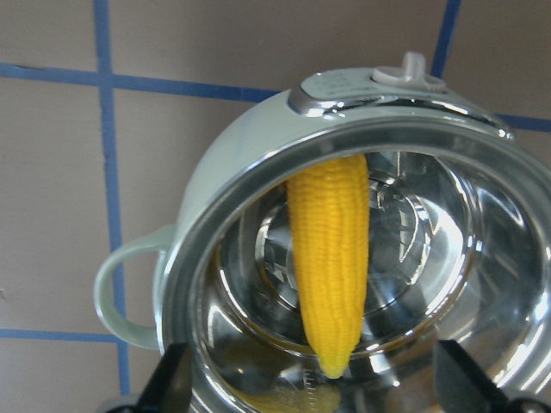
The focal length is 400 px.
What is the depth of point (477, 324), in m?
0.268
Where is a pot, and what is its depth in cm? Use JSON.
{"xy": [460, 227], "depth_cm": 27.2}
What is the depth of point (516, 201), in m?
0.204
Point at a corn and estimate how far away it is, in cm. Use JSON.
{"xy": [328, 194], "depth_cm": 22.5}
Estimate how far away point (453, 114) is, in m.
0.172
